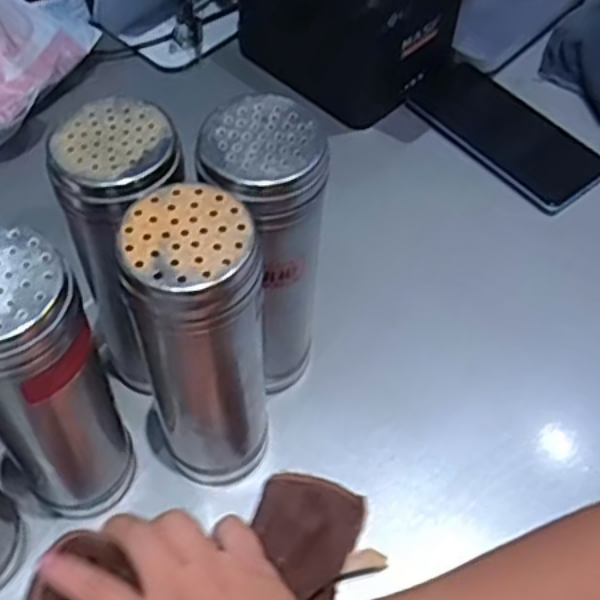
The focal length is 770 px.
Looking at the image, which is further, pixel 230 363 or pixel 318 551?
pixel 318 551

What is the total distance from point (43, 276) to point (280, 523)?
0.21 meters

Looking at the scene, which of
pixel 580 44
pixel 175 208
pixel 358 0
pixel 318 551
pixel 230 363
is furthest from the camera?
pixel 580 44

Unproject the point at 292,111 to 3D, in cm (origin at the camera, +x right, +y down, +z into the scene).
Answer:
(-0.4, -9.0, 36.6)

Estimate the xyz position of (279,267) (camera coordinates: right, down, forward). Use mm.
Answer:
(-11, -17, 398)

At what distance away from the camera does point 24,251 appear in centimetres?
31.7

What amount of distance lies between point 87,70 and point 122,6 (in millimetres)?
68

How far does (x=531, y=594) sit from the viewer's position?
33.5 centimetres

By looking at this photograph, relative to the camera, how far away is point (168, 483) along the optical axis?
1.548 feet

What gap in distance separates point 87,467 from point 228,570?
3.81 inches

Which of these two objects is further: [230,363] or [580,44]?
[580,44]

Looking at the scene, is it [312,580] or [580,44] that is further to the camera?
[580,44]

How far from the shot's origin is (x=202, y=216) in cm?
33.1

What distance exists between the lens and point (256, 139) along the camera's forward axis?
0.36m

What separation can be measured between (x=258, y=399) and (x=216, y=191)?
148 mm

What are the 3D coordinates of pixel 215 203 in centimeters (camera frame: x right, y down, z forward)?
(-3.7, -4.2, 33.5)

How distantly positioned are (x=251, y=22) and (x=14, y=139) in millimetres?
227

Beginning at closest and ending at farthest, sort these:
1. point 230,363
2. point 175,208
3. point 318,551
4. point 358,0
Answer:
point 175,208
point 230,363
point 318,551
point 358,0

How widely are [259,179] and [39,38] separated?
1.208 ft

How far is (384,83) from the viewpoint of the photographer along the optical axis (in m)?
0.63

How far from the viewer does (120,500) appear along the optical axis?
0.47 meters

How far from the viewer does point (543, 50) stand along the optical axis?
2.269ft

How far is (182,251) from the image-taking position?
1.051 feet
